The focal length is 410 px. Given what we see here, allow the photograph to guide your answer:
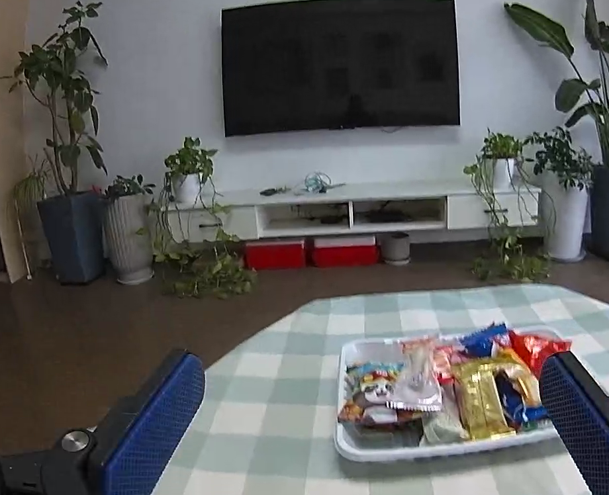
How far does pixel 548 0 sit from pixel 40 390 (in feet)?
11.125

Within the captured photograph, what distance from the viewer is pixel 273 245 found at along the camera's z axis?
2298 millimetres

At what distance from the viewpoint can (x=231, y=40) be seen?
2155mm

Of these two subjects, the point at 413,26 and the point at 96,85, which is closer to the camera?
the point at 413,26

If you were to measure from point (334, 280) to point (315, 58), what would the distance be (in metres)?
1.240

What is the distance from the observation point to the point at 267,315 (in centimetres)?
178.1

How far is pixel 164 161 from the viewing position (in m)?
2.390

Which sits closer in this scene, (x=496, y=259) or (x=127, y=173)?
(x=496, y=259)

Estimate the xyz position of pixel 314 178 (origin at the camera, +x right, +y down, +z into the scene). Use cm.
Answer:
(5.3, -38.4, 226.0)

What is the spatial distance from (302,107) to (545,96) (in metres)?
1.486

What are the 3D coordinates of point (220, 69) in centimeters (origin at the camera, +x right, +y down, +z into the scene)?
(-53.2, -104.3, 224.9)

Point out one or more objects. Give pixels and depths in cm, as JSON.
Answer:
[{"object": "panda-printed pack", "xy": [376, 396], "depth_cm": 36.0}, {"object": "TV", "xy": [339, 65], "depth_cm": 215.1}, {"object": "white tray", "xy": [384, 456], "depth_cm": 30.9}]

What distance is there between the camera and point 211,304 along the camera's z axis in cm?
194.7

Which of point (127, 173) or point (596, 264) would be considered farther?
point (127, 173)

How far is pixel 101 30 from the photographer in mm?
2238

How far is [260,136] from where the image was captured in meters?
2.327

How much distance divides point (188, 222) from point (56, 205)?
0.879 m

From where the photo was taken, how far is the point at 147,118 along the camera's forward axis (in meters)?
2.340
